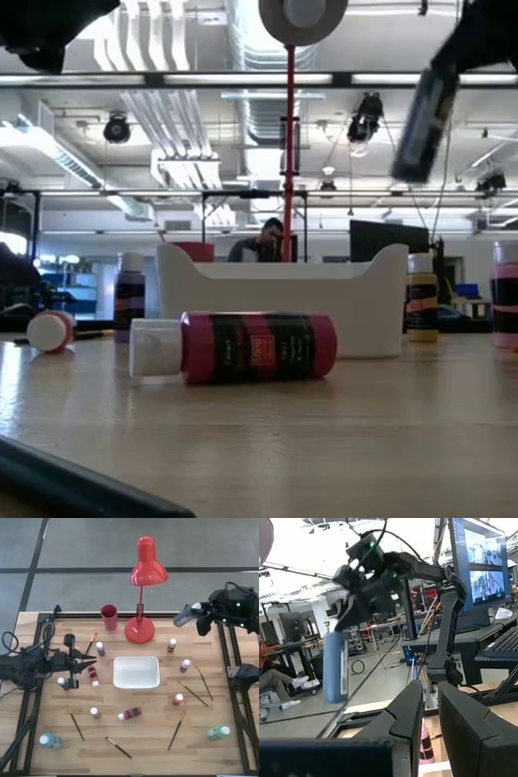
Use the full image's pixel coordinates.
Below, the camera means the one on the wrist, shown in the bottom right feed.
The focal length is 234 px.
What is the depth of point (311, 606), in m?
5.177
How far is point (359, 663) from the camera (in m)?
5.321
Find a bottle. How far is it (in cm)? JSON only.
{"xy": [335, 667], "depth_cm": 43.7}
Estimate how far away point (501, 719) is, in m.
0.068
